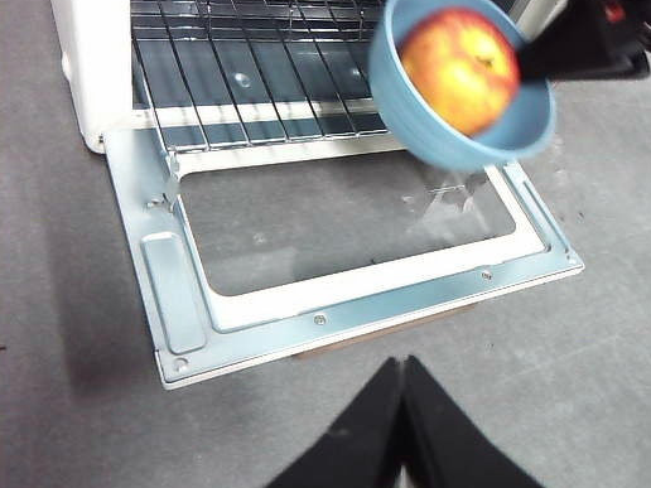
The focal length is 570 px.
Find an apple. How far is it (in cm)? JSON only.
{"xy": [459, 59], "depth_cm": 34.0}
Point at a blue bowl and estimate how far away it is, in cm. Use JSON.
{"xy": [521, 133], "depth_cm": 38.2}
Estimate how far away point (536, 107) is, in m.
0.386
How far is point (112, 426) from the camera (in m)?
0.297
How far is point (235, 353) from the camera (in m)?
0.294
